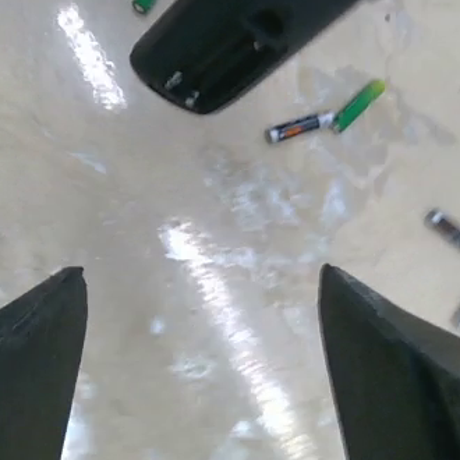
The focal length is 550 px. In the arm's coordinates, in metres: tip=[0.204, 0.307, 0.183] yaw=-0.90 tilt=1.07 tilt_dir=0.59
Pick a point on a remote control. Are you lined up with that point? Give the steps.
Remote control: pixel (230, 42)
Where the gripper would land if it went straight down: (157, 297)
Offset right in the image ≈ 0.015 m
Offset up in the image ≈ 0.085 m
Image right, in the arm's axes = (cos(yaw), sin(yaw)) = (cos(-0.90), sin(-0.90)) = (0.622, -0.783)
Image up, in the arm's axes = (-sin(yaw), cos(yaw)) = (0.783, 0.622)
Move = offset right × image right + offset up × image up = 0.015 × (0.622, -0.783) + 0.085 × (0.783, 0.622) = (0.076, 0.041) m
Goal = tip + move = (0.204, 0.307) + (0.076, 0.041) = (0.280, 0.348) m
Distance to move = √(0.076² + 0.041²) = 0.086 m
Lined up (within 0.02 m)? 0.086 ≥ 0.02, so no
